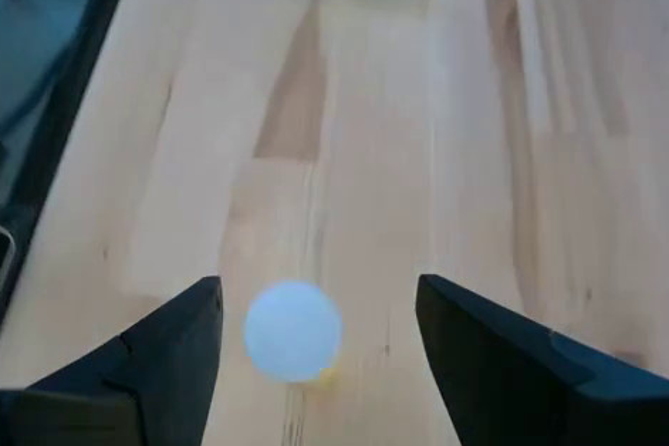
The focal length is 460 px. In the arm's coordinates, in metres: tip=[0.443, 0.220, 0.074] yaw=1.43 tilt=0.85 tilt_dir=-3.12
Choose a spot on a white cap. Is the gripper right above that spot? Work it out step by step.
White cap: at (293, 331)
Where the gripper would land: (334, 315)
Error right in the image ~ -0.011 m
Error up in the image ~ -0.005 m
Image right, in the arm's axes = (cos(yaw), sin(yaw)) = (cos(1.43), sin(1.43)) = (0.140, 0.990)
Image up, in the arm's axes = (-sin(yaw), cos(yaw)) = (-0.990, 0.140)
Move = error right * image right + error up * image up = -0.011 * (0.140, 0.990) + (-0.005) * (-0.990, 0.140) = (0.003, -0.012) m
Goal = tip + move = (0.443, 0.220) + (0.003, -0.012) = (0.446, 0.208) m
Length of the move = sqrt(0.003**2 + (-0.012)**2) = 0.012 m
Lined up (within 0.02 m)? 0.012 < 0.02, so yes
